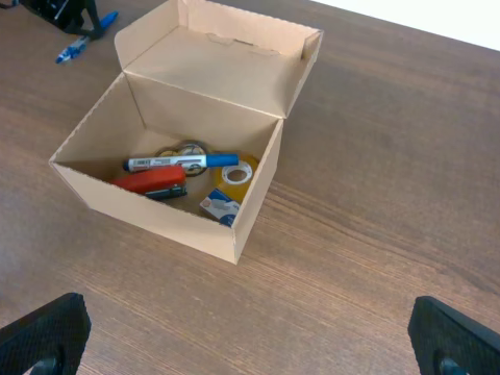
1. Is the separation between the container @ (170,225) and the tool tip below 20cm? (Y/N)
N.
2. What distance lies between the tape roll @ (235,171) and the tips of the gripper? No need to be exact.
33cm.
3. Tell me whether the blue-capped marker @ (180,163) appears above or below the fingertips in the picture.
Above.
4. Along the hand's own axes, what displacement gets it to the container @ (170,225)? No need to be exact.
Left by 8cm, then down by 11cm, then forward by 22cm.
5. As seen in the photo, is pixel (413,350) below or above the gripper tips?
Below.
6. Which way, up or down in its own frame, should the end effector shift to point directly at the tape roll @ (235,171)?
Down.
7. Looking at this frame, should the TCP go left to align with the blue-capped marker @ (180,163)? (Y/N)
Y.
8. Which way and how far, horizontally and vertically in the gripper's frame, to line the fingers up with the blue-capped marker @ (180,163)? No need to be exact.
Left by 8cm, then down by 7cm.
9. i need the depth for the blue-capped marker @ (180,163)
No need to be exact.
40cm.
